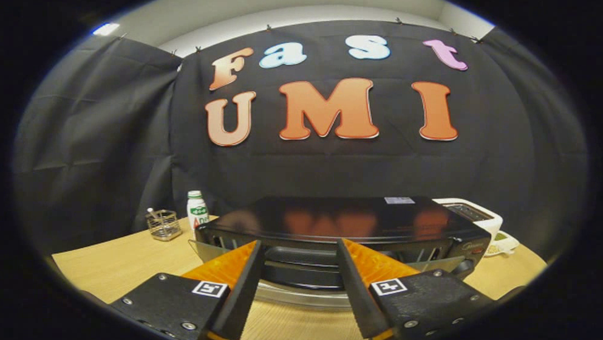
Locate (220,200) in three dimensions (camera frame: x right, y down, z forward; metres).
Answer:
(-0.393, 0.167, 0.902)

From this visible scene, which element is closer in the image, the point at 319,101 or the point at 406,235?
the point at 406,235

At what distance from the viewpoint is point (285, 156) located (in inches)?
30.91

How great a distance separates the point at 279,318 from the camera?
205mm

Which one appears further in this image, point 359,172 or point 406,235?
point 359,172

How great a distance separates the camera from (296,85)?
2.421 feet

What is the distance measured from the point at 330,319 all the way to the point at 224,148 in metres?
0.85

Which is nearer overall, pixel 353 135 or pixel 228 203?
pixel 353 135

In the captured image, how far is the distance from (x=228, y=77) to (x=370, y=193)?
0.88 metres

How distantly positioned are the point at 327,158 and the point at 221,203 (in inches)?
22.28

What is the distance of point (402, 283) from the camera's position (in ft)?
0.23

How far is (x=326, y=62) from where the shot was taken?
0.70m

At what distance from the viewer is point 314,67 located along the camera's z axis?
0.71 meters

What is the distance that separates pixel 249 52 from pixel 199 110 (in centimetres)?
42.0

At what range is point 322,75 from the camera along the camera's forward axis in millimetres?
709

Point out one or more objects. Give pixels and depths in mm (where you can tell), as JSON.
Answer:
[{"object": "white appliance", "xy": [474, 213]}, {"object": "wooden tabletop", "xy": [107, 264]}, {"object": "knob", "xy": [464, 267]}, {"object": "little wire basket", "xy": [163, 225]}, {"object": "small white bottle", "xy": [197, 211], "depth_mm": 508}, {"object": "door", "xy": [301, 274]}]

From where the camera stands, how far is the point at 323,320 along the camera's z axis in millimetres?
201

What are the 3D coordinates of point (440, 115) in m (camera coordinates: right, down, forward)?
(0.532, -0.242, 0.600)
